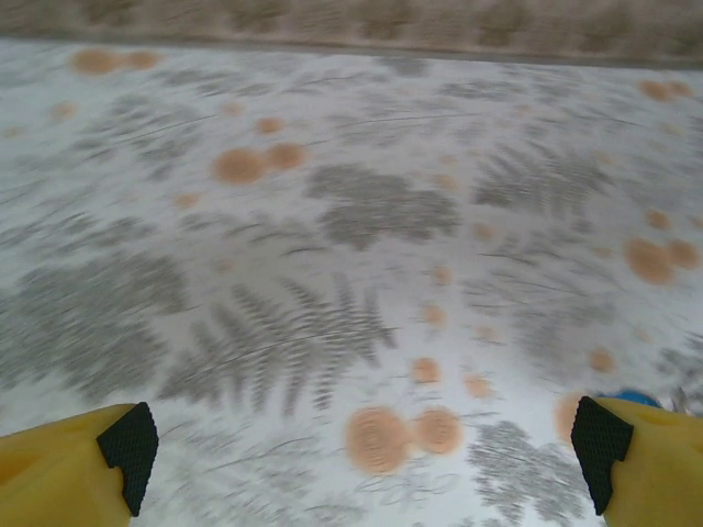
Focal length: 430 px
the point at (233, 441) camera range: 26 cm
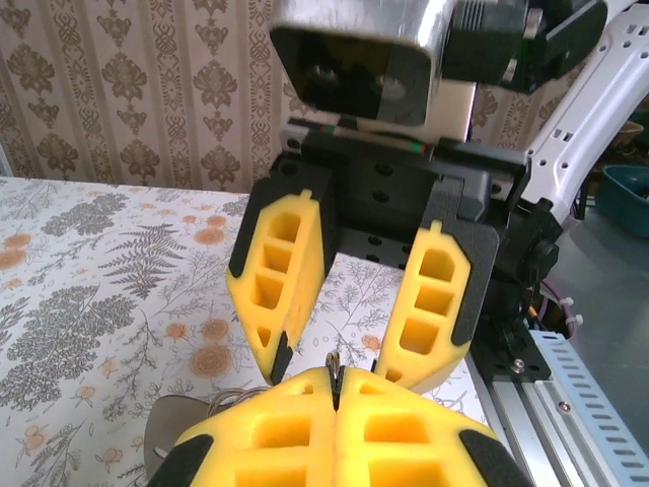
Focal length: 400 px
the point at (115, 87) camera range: 62 cm
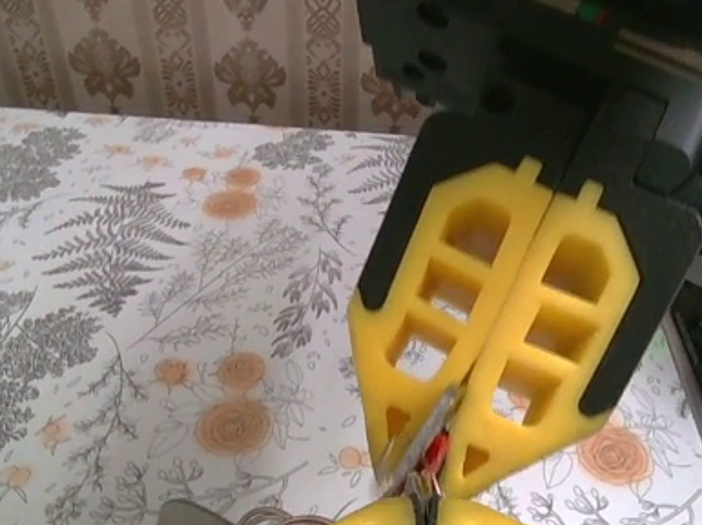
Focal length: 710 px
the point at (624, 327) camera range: 12 cm
